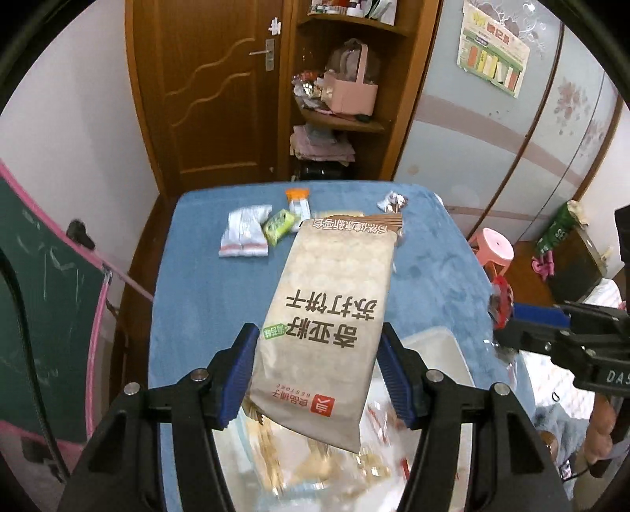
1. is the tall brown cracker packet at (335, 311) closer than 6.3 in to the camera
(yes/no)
yes
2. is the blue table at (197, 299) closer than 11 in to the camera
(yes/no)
no
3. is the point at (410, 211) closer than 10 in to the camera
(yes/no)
no
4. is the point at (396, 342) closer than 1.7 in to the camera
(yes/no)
no
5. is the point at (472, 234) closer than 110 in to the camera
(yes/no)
yes
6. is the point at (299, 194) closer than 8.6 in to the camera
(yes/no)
no
